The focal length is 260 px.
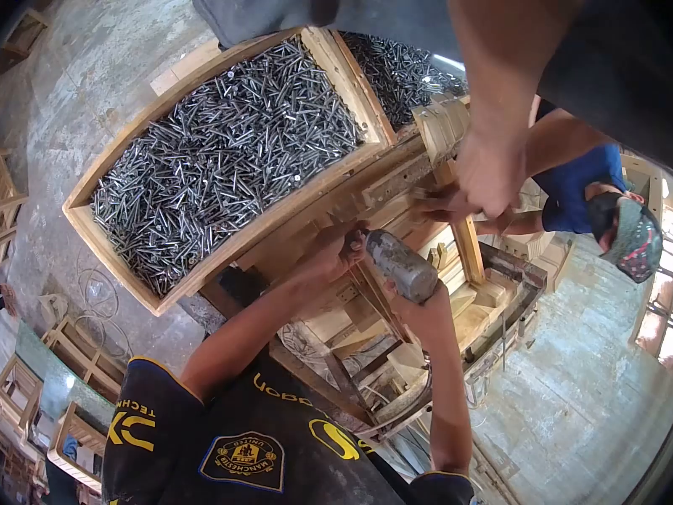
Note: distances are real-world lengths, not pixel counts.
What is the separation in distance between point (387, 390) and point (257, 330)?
225.1 centimetres

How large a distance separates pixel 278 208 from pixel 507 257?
1.048m

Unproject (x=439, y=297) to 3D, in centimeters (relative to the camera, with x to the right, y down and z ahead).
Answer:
(13.3, 5.7, 31.3)

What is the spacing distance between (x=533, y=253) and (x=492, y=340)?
1.819 meters

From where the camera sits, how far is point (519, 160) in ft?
0.608

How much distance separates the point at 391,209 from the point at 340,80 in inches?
12.36

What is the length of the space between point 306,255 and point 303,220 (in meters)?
0.064

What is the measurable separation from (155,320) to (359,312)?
48.74 inches

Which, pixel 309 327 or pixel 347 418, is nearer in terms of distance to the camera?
pixel 347 418

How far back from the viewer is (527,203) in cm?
228.5

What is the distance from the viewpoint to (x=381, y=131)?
284 mm

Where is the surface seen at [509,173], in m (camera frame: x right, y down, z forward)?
(0.163, -0.076, 0.196)

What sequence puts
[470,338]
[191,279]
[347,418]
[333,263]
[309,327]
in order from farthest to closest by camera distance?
[309,327]
[470,338]
[347,418]
[333,263]
[191,279]

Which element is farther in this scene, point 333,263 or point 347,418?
point 347,418

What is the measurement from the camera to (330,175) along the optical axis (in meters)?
0.285

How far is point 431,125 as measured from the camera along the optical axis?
28.1 cm

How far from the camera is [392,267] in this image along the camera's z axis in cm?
31.2

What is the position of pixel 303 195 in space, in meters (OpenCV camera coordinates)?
(-0.036, -0.064, 0.283)

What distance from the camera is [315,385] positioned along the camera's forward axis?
60.9 centimetres

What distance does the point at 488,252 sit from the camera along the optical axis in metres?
1.046

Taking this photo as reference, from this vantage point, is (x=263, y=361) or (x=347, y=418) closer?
(x=263, y=361)

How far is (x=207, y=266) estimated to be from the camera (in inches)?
10.62

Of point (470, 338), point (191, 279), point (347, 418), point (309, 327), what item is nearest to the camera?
point (191, 279)
